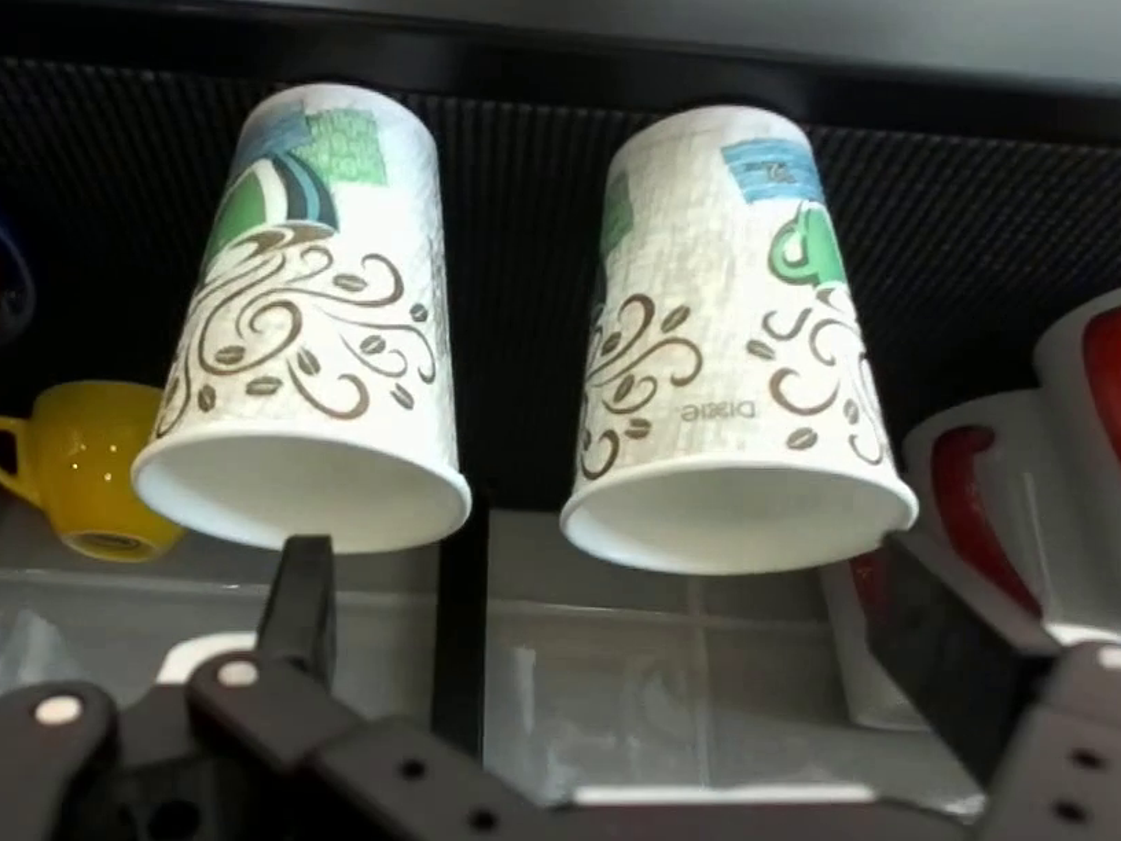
the Dixie-marked paper cup at (691, 496) end-to-end length = 0.127 m
gripper opening for the Dixie-marked paper cup at (691, 496) = 0.069 m
depth reading for the yellow cup at (80, 434) = 0.437 m
the Dixie-marked paper cup at (691, 496) to the yellow cup at (80, 434) dist = 0.277 m
